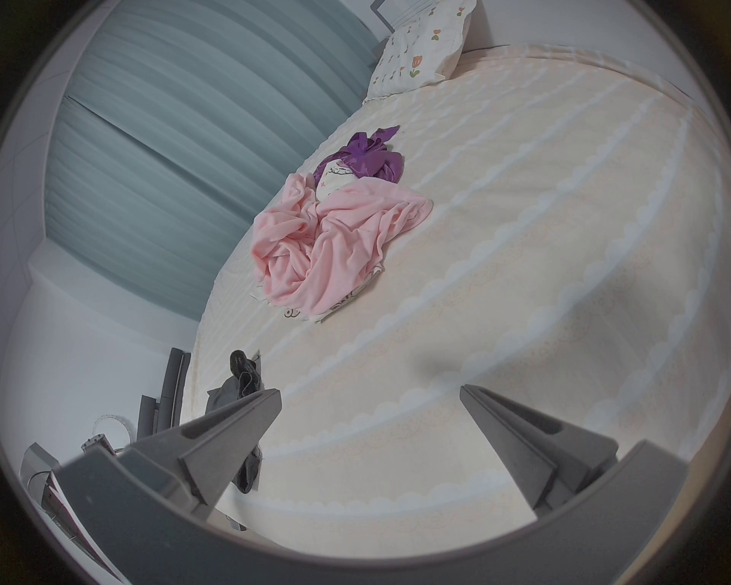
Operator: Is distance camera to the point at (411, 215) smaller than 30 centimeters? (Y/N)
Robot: Y.
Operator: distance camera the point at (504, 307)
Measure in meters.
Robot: That's 0.131 meters.
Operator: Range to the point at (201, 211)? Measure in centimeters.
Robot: About 124.7 centimeters.
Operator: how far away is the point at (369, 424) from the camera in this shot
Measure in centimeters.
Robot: 15.9 centimeters from the camera.
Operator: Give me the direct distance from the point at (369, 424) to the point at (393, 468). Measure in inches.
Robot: I get 1.7 inches.
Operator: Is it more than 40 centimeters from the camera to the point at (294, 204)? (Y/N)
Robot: N.
